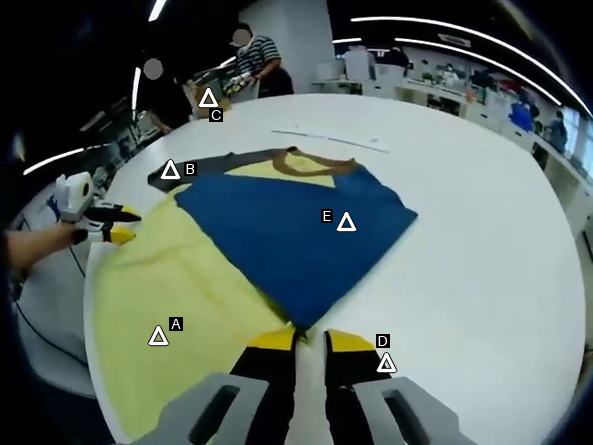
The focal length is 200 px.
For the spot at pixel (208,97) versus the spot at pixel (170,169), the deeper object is the spot at pixel (208,97).
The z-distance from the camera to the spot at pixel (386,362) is 3.8 inches.
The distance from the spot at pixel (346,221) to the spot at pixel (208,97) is 52.3 inches.
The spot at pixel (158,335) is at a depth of 5.0 inches.
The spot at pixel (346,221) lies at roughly 6.9 inches from the camera.
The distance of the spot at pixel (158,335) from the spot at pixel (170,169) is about 17.7 inches.
